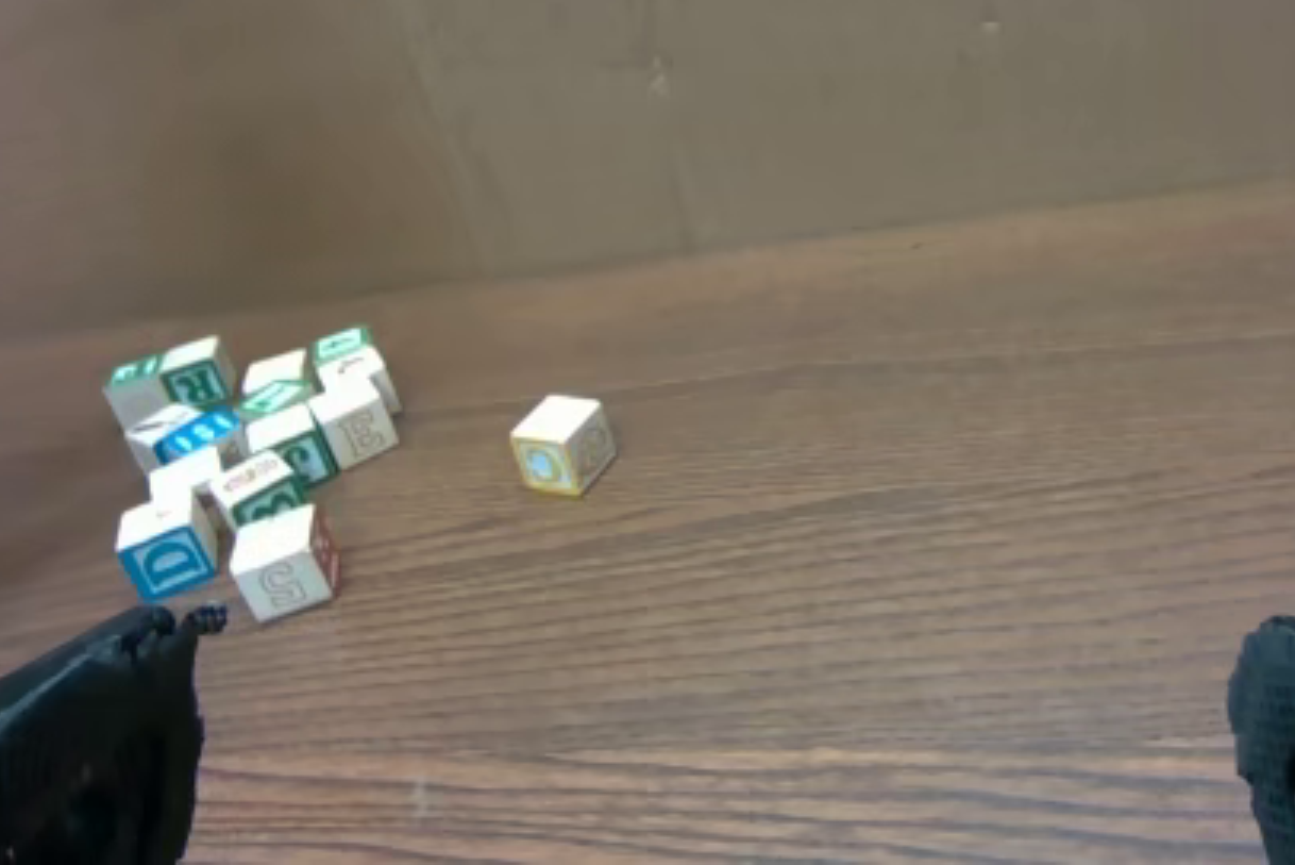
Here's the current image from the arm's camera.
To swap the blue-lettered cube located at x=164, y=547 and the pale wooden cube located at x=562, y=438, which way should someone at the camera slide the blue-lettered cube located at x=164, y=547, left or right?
right
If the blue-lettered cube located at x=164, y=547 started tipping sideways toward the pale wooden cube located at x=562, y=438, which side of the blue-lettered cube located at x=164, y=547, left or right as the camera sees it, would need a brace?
right
